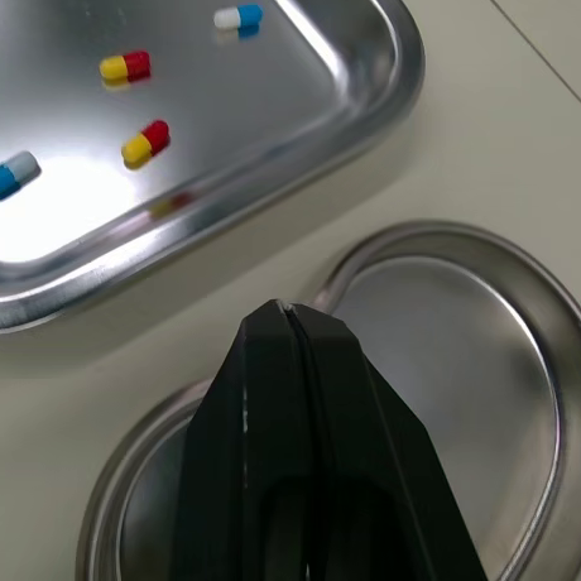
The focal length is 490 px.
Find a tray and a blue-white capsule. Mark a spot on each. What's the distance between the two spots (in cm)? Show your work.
Tray: pixel (274, 106), depth ~ 19.3 cm
Blue-white capsule: pixel (245, 15), depth ~ 20.0 cm
Gap in the image plane ~ 4.2 cm
Depth gap = 20.0 - 19.3 = 0.7 cm
Total distance = sqrt(gap in the image plane**2 + depth gap**2) = sqrt(4.2**2 + 0.7**2) = 4.3 cm
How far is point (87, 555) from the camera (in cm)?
12.2
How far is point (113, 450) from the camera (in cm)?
14.9
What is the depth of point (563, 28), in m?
0.23
